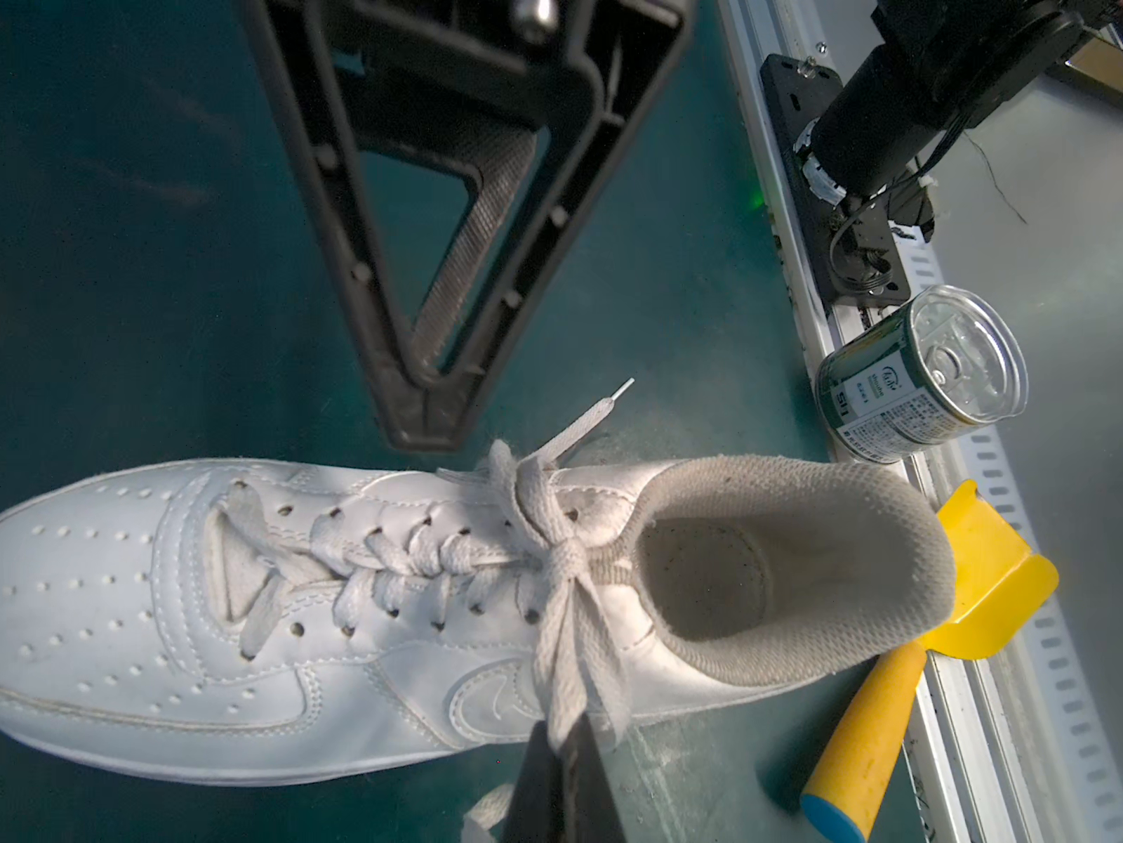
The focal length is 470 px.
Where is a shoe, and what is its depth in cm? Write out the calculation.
Location: (214, 622)
Edges: (419, 472), (459, 750)
Apparent size = √((459 − 419)² + (750 − 472)²) = 281 px
True size ≈ 7.6 cm
Depth = focal length × true size / apparent size = 470 × 7.6 / 281 = 12.7 cm
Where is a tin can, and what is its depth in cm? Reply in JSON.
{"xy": [926, 378], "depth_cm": 22.8}
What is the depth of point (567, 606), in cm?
10.0
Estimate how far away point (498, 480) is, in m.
0.116
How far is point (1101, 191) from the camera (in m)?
0.459
